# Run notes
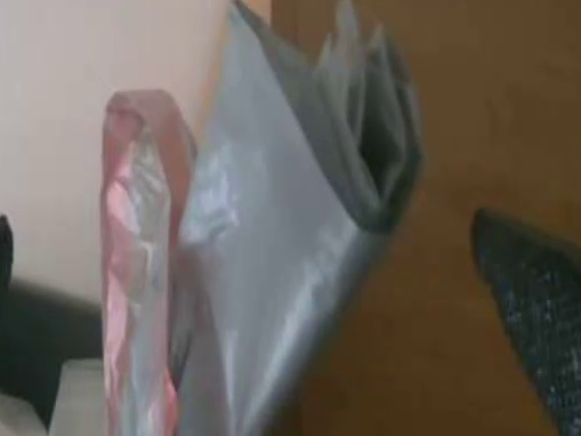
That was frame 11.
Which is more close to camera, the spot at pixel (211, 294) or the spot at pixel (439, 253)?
the spot at pixel (211, 294)

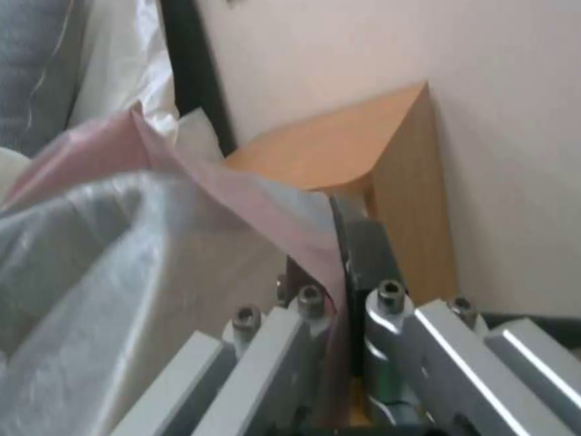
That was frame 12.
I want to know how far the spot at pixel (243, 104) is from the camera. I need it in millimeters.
780 millimeters

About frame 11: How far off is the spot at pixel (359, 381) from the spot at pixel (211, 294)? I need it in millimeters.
52 millimeters

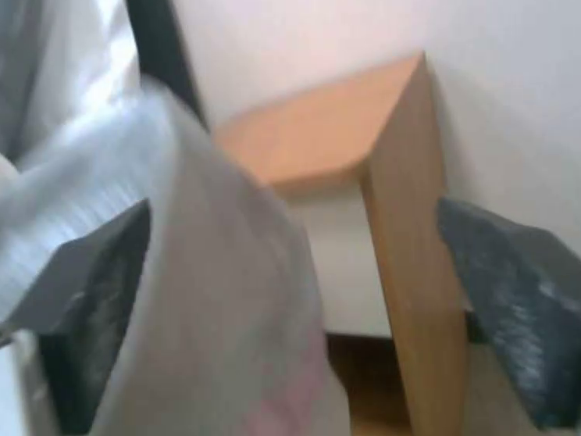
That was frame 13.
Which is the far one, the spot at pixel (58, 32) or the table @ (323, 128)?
the spot at pixel (58, 32)

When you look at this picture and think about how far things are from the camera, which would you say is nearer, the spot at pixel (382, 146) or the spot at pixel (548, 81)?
the spot at pixel (382, 146)

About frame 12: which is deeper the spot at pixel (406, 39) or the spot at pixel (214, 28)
the spot at pixel (214, 28)

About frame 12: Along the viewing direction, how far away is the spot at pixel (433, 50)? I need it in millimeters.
534 millimeters

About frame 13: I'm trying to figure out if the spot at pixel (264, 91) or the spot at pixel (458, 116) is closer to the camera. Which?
the spot at pixel (458, 116)

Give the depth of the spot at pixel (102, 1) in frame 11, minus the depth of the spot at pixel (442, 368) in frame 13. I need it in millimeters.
-188 millimeters

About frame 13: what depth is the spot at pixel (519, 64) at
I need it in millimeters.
567 millimeters

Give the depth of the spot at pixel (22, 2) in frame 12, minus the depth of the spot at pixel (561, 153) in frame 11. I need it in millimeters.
320 millimeters

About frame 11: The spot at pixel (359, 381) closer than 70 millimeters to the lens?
no

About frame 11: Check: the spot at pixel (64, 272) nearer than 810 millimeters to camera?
yes

